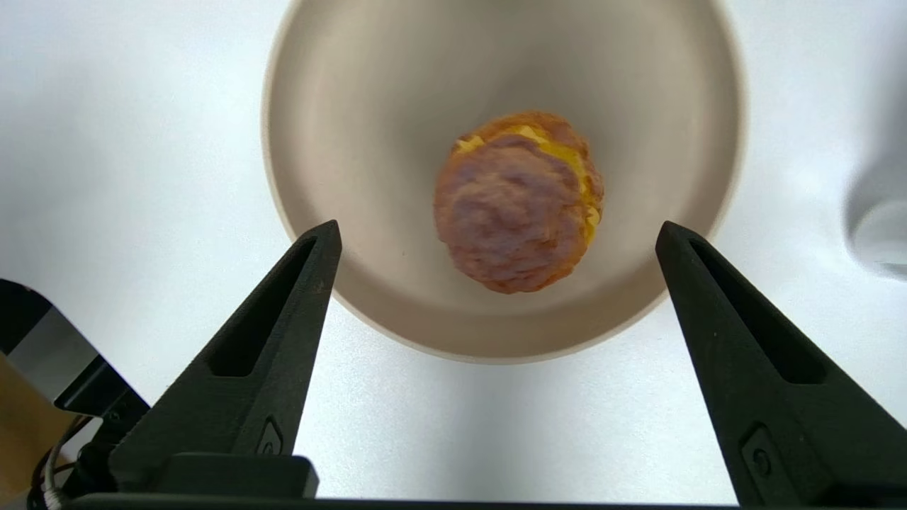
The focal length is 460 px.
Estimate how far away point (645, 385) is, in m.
0.249
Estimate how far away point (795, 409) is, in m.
0.076
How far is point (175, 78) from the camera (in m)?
0.251
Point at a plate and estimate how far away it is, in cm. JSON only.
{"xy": [340, 107], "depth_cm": 23.8}
